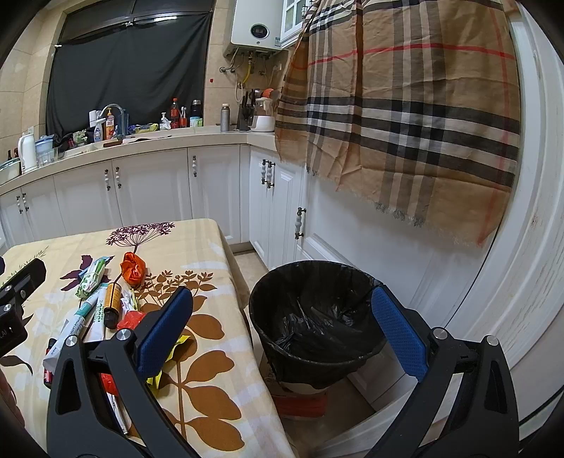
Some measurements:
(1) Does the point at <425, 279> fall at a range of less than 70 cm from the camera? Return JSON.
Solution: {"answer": true}
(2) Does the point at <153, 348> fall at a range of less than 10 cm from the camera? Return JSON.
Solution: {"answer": true}
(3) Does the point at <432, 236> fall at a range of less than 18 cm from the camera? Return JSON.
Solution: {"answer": false}
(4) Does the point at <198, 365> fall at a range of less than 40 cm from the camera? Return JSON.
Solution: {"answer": true}
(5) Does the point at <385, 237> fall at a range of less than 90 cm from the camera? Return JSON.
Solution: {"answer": true}
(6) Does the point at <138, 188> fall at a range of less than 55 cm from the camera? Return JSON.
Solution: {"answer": false}
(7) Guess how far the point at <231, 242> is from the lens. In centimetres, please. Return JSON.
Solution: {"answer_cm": 141.2}
